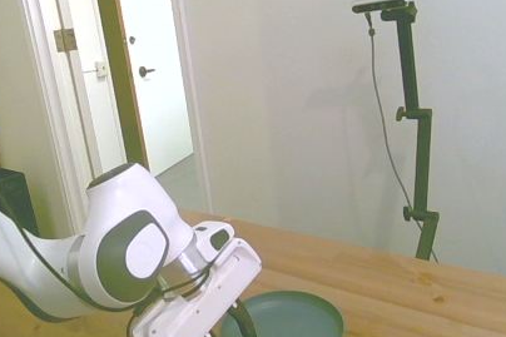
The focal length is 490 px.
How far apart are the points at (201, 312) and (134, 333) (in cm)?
9.1
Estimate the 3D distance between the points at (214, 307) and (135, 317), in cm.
11.0
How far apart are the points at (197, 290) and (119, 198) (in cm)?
16.8
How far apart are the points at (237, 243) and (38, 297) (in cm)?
26.5
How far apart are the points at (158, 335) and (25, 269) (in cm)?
18.2
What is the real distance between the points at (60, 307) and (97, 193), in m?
0.134
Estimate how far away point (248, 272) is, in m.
0.703
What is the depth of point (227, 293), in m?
0.681
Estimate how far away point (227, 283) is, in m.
0.682
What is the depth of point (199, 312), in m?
0.655
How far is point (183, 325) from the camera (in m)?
0.640
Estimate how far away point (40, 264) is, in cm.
57.2
